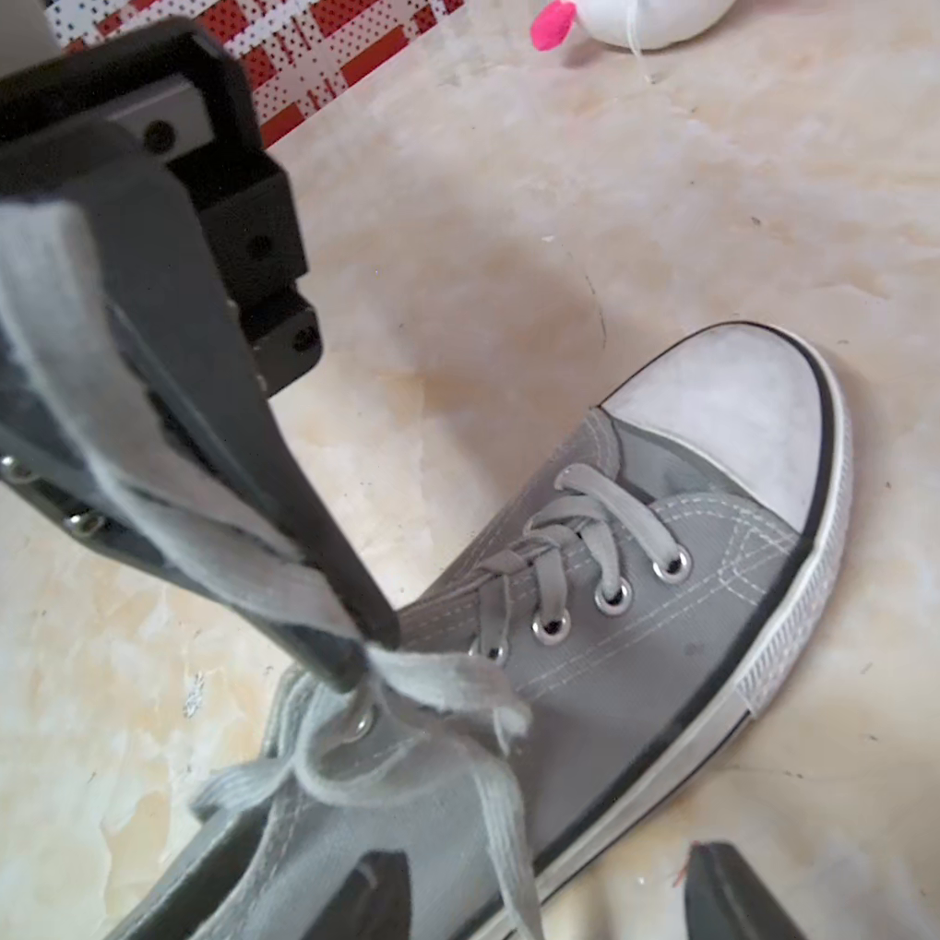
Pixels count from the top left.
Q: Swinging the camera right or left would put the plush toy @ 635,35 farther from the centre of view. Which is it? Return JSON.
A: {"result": "left"}
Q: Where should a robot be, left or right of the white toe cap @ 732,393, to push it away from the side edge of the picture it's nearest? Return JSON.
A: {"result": "right"}
